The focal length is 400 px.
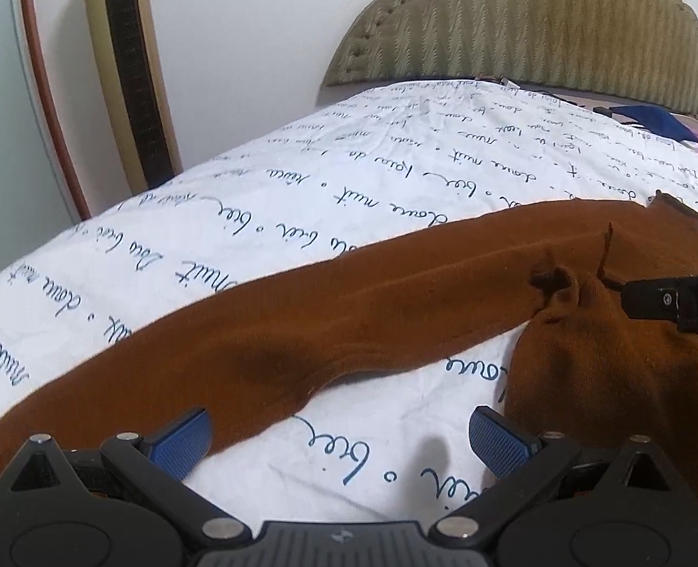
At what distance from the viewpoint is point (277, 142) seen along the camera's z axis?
1.393ft

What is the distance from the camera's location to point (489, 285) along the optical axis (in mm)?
243

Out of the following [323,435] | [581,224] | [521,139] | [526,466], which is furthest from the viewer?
[521,139]

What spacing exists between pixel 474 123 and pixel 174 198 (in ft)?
1.22

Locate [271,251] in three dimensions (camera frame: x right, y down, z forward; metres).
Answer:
(-0.052, -0.022, 0.268)

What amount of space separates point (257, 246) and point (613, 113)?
1.14 metres

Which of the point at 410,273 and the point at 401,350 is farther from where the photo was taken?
the point at 410,273

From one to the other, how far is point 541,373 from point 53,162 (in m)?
1.14

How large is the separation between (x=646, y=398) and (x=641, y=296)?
2.75 inches

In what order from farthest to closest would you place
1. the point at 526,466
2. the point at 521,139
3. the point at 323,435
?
the point at 521,139 → the point at 323,435 → the point at 526,466

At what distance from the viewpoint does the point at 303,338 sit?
0.20 m

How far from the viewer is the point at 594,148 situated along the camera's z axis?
0.46 meters

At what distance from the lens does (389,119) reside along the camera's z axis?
0.47 meters

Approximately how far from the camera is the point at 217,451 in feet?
0.51

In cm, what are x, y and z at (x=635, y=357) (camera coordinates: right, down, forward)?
(16.2, 3.8, 18.0)

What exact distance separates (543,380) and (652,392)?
0.07 metres

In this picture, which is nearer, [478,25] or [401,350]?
[401,350]

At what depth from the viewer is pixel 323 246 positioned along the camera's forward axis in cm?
27.2

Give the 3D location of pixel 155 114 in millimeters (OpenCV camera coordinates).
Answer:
(-396, -359, 712)

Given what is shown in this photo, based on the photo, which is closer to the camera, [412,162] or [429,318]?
[429,318]

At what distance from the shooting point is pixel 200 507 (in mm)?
62

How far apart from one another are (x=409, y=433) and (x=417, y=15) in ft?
3.51

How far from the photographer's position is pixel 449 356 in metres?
0.21
